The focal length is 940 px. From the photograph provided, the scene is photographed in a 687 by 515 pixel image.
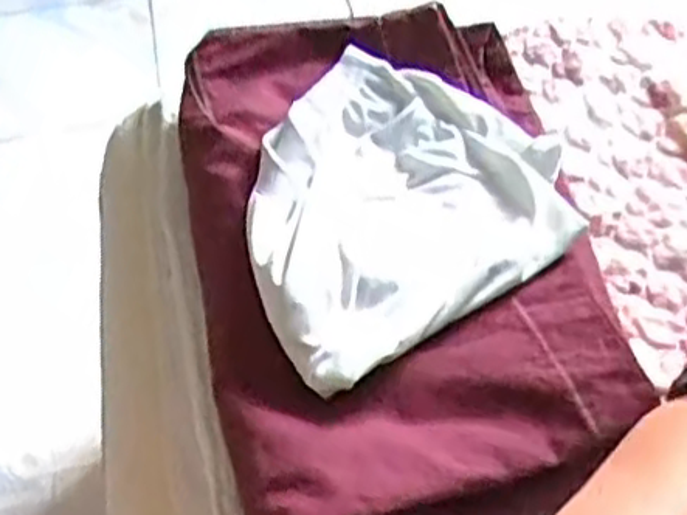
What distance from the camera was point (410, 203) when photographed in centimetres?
50.6

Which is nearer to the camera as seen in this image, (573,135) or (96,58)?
(573,135)

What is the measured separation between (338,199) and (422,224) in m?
0.05

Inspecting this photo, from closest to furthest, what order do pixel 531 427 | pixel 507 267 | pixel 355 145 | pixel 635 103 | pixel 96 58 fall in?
1. pixel 531 427
2. pixel 507 267
3. pixel 355 145
4. pixel 635 103
5. pixel 96 58

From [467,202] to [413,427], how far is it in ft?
0.45

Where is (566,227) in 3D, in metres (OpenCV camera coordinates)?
(0.113, -0.015, 0.472)

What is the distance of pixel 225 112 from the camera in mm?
538

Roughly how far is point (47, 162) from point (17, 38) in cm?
25.6

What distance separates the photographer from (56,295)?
98.9 cm

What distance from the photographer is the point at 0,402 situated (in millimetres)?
941

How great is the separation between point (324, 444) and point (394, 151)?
186mm

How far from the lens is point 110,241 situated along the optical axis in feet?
2.08

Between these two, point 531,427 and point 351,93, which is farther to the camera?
point 351,93

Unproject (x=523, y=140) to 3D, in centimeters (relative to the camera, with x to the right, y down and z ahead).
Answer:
(10.0, -6.5, 52.1)

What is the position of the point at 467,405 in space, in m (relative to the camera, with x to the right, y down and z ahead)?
(0.057, 0.069, 0.433)

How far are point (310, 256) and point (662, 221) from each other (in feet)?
0.73

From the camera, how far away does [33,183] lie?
1113mm

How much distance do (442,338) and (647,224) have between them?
0.17 meters

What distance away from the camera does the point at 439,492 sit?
404 millimetres

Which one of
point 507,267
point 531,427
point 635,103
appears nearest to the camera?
point 531,427

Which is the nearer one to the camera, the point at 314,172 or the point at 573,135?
the point at 314,172

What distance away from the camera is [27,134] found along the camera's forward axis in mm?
1167

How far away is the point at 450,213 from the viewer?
0.50 meters
